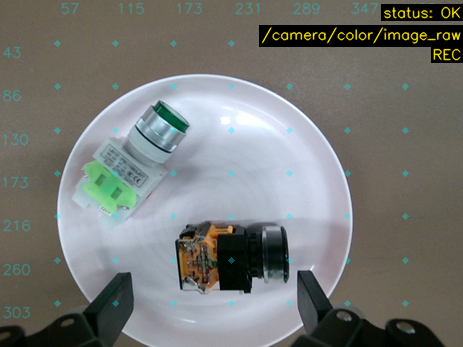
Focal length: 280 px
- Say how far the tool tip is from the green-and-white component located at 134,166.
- around 7.9 centimetres
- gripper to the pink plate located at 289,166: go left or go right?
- right
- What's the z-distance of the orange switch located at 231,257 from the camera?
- around 16.5 centimetres
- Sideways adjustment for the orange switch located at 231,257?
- right: 1.0 centimetres
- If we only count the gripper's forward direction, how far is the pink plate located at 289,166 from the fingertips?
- around 2.7 centimetres
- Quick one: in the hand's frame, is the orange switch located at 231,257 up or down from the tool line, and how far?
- up: 1.0 centimetres
